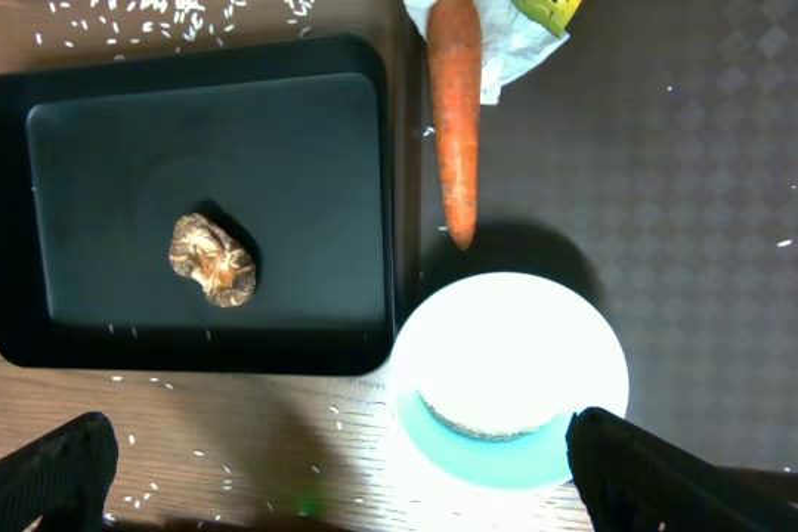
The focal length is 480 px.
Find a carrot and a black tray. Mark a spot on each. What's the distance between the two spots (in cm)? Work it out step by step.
Carrot: pixel (454, 34), depth: about 24.8 cm
Black tray: pixel (235, 135), depth: about 30.6 cm
Gap in the image plane: about 13.1 cm
Depth gap = 30.6 - 24.8 = 5.8 cm
Total distance = sqrt(gap in the image plane^2 + depth gap^2) = sqrt(13.1^2 + 5.8^2) = 14.3 cm
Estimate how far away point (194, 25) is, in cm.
30.5
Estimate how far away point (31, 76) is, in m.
0.294
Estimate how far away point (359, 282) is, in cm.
30.2
